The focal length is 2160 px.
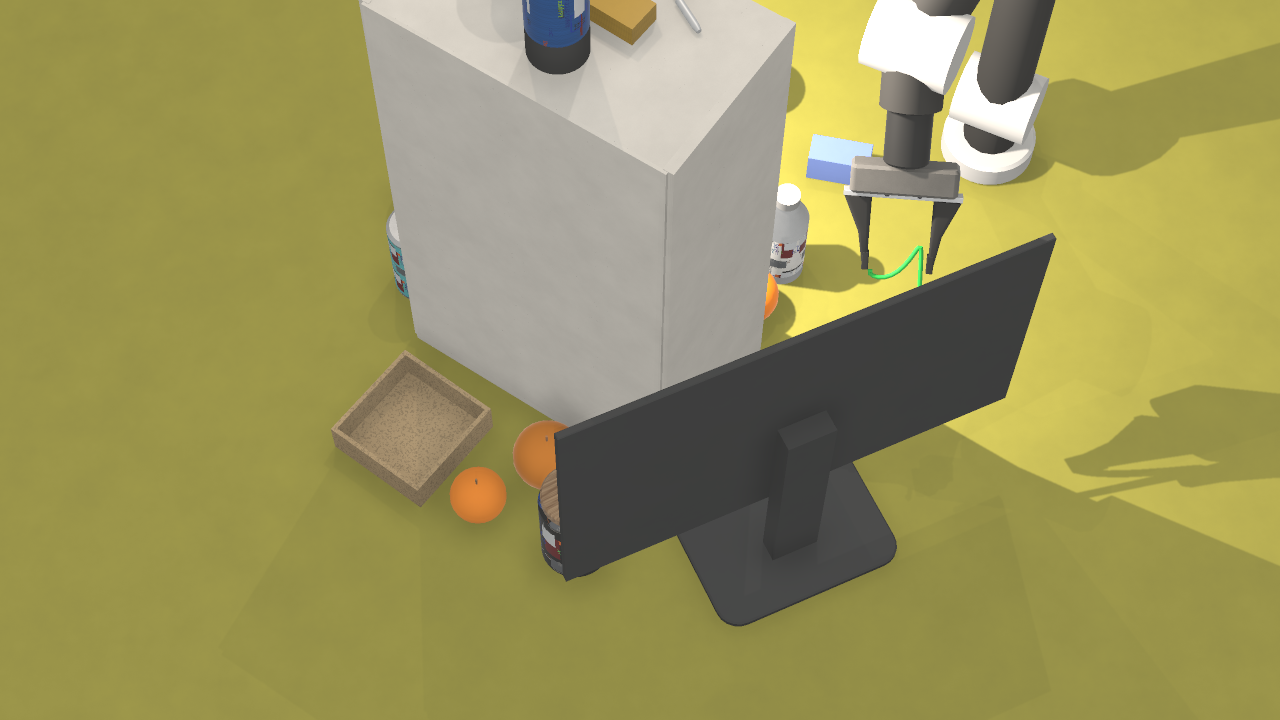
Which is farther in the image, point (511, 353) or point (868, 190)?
point (511, 353)

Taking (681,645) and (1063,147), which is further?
(1063,147)

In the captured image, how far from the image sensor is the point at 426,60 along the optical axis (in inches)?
79.43

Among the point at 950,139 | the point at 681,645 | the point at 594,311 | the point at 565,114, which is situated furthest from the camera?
the point at 950,139

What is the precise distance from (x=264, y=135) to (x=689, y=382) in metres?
0.901

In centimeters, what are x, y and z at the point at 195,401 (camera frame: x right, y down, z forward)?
(-51.5, 4.8, 250.8)

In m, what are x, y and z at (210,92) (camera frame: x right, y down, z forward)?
(-0.540, -0.337, 2.723)

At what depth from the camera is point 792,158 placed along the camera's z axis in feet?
8.789

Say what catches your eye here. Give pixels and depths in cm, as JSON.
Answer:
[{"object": "bottle", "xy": [788, 235], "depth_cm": 249.7}, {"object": "monitor", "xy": [792, 440], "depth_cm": 217.3}]

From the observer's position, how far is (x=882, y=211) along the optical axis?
8.666ft

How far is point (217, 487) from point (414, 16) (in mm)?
701

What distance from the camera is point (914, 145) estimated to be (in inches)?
88.16

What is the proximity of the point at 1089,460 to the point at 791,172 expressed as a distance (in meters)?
0.514

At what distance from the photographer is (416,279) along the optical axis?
2.422 metres

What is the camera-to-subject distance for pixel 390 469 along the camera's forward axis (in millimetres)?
2418

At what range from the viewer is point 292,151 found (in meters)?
2.680

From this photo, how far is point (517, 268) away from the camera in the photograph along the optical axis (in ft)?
7.365

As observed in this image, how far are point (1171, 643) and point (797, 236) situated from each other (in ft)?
2.031
